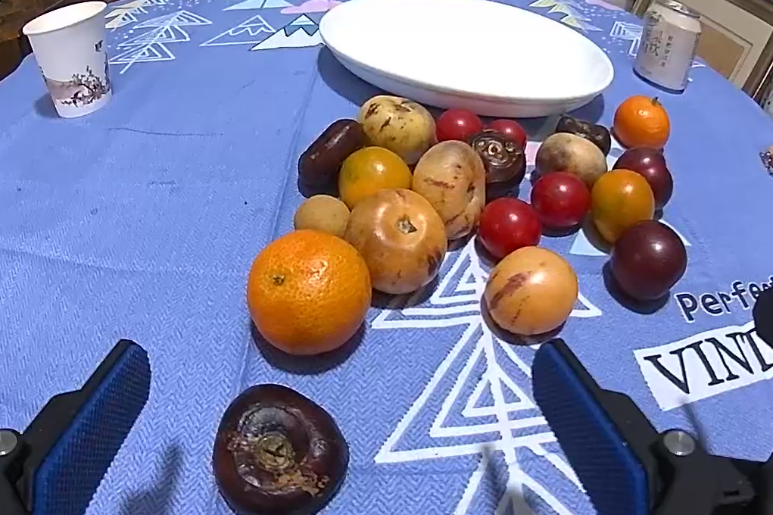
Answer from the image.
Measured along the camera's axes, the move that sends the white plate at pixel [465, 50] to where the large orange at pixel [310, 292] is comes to 12.9cm left, 18.2cm down and 25.5cm back.
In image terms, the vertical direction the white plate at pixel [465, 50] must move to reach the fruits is down.
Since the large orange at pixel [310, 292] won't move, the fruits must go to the left in the image to meet it.
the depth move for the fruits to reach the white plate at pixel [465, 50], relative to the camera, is farther
